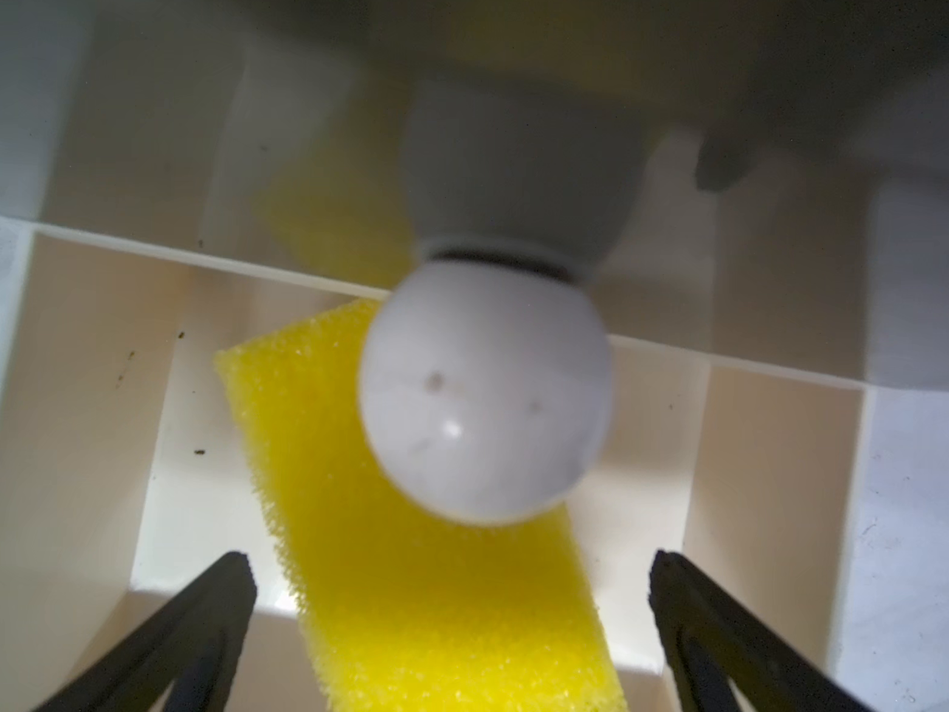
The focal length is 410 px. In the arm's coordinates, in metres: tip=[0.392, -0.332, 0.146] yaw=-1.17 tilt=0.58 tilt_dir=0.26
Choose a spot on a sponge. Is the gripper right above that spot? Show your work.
Sponge: at (447, 616)
Going straight down, the gripper lands at: (455, 567)
Offset right in the picture ~ -0.002 m
Offset up in the picture ~ -0.011 m
Picture right, in the arm's axes = (cos(yaw), sin(yaw)) = (cos(-1.17), sin(-1.17)) = (0.390, -0.921)
Picture up, in the arm's axes = (-sin(yaw), cos(yaw)) = (0.921, 0.390)
Move = offset right * picture right + offset up * picture up = -0.002 * (0.390, -0.921) + (-0.011) * (0.921, 0.390) = (-0.011, -0.002) m
Goal = tip + move = (0.392, -0.332) + (-0.011, -0.002) = (0.381, -0.334) m
Distance to move = sqrt((-0.011)**2 + (-0.002)**2) = 0.011 m
Lined up (within 0.02 m)? 0.011 < 0.02, so yes
